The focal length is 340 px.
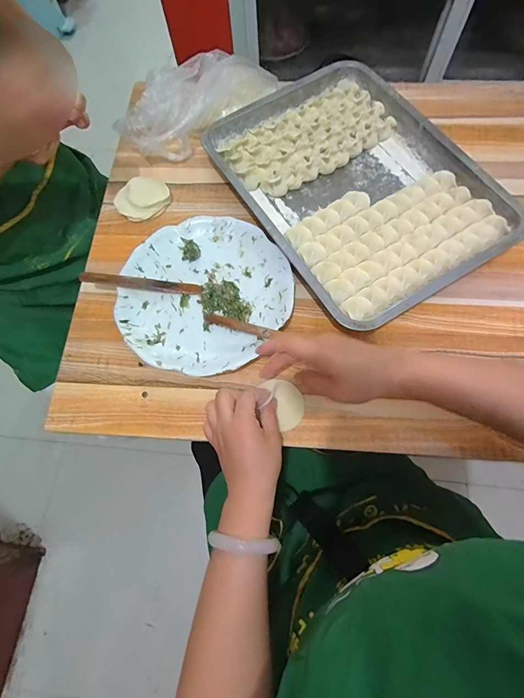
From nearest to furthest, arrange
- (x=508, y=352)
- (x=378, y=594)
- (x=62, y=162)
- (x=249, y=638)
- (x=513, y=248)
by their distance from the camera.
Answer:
(x=378, y=594) < (x=249, y=638) < (x=508, y=352) < (x=513, y=248) < (x=62, y=162)

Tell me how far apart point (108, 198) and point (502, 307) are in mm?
574

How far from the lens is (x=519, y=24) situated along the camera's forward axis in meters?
0.825

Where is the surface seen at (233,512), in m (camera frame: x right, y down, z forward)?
(-0.027, 0.154, 0.321)

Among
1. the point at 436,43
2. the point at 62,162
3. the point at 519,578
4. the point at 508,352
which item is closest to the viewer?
the point at 519,578

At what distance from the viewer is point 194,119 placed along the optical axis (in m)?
0.486

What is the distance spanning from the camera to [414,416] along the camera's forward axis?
1.292 feet

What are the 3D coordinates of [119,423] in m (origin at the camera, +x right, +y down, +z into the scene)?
(-0.169, 0.088, 0.403)

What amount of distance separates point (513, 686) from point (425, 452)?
0.233 m

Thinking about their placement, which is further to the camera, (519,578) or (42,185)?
(42,185)

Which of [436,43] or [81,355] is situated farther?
[436,43]

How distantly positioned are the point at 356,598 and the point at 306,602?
0.540ft

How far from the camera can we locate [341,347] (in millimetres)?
311

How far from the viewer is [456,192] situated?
1.511 feet

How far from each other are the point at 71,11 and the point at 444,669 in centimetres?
294.0

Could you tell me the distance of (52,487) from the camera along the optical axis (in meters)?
1.015

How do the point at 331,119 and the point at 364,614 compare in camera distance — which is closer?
the point at 364,614

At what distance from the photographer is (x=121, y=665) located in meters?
0.960

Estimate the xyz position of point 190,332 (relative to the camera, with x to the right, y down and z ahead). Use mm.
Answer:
(-88, -20, 422)

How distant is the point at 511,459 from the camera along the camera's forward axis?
0.368m

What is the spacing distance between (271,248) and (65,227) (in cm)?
38.1

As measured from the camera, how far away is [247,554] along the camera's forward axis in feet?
1.015

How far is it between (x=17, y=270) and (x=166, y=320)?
30.5cm
